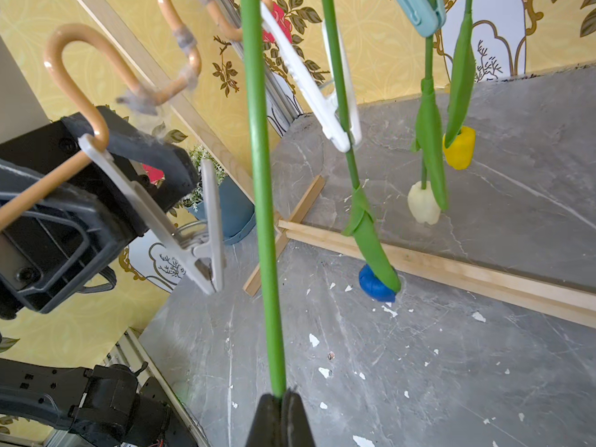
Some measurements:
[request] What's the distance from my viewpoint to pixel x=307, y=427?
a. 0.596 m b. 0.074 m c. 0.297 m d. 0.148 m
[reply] b
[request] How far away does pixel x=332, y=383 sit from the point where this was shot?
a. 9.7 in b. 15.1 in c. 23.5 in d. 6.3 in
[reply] b
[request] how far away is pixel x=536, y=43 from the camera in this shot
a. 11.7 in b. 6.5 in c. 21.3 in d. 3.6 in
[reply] c
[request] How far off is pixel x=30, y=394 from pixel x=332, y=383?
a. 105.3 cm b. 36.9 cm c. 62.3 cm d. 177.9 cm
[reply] b
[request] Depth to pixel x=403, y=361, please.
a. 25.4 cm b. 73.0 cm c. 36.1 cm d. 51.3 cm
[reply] c
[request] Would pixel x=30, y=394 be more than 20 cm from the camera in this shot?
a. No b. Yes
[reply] b
